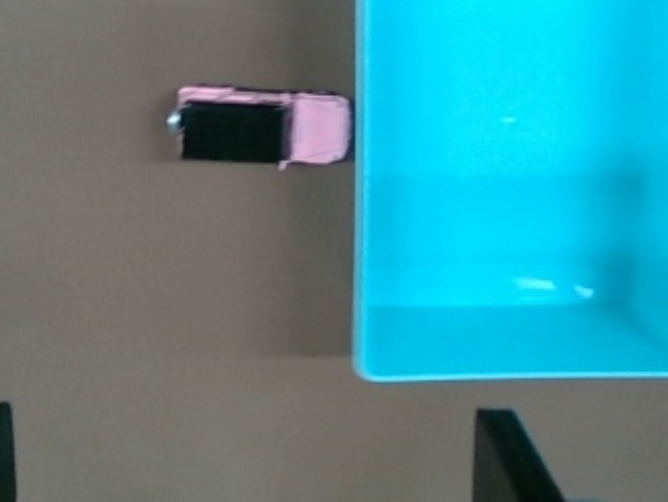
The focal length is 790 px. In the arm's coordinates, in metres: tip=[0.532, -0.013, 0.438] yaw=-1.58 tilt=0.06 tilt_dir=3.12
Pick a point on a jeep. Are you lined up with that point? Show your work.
Jeep: pixel (258, 131)
Going straight down, the gripper lands at: (283, 123)
Gap right in the image ≈ -0.017 m
Gap up in the image ≈ -0.006 m
Image right, in the arm's axes = (cos(yaw), sin(yaw)) = (cos(-1.58), sin(-1.58)) = (-0.009, -1.000)
Image up, in the arm's axes = (-sin(yaw), cos(yaw)) = (1.000, -0.009)
Move = gap right · image right + gap up · image up = -0.017 · (-0.009, -1.000) + (-0.006) · (1.000, -0.009) = (-0.006, 0.017) m
Target = tip + move = (0.532, -0.013) + (-0.006, 0.017) = (0.526, 0.004) m
Length of the move = √((-0.006)² + 0.017²) = 0.018 m
Lined up (within 0.02 m)? 0.018 < 0.02, so yes
